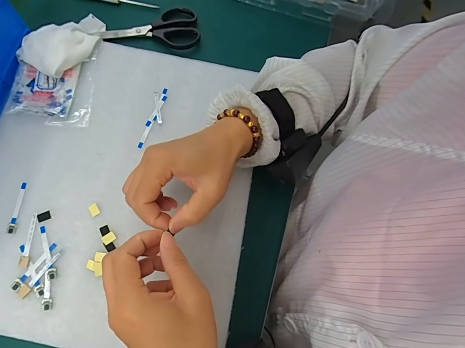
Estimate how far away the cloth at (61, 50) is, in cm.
37.1
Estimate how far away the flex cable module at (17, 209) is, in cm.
31.4
